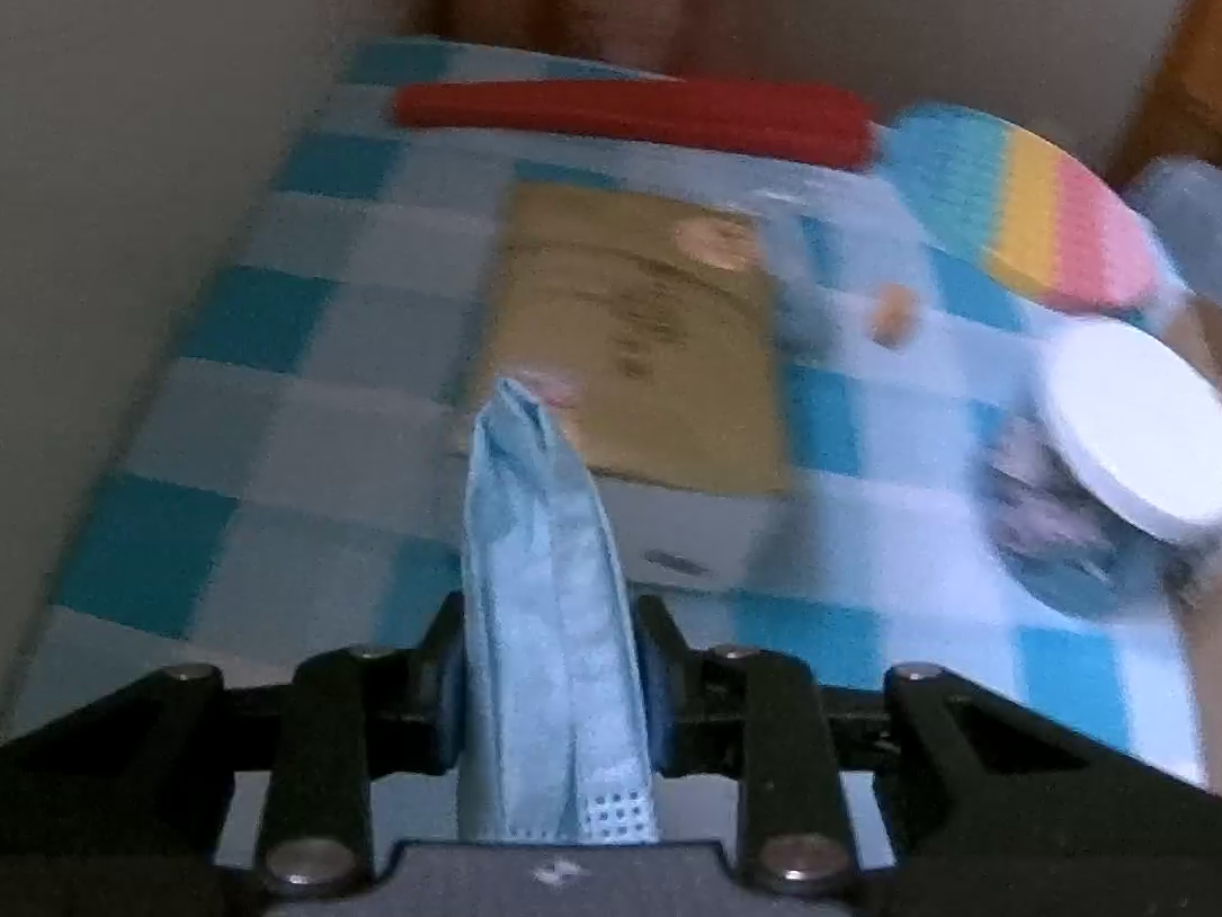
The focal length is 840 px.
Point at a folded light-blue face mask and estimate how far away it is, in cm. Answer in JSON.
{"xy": [540, 628], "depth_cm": 12.6}
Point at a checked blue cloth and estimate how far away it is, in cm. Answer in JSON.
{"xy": [252, 436], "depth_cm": 29.0}
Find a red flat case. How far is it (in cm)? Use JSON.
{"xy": [635, 109], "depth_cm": 44.1}
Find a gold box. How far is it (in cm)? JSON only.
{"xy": [647, 335], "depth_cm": 25.6}
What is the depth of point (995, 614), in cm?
27.7
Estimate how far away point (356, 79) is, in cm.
45.8
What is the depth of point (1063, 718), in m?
0.250
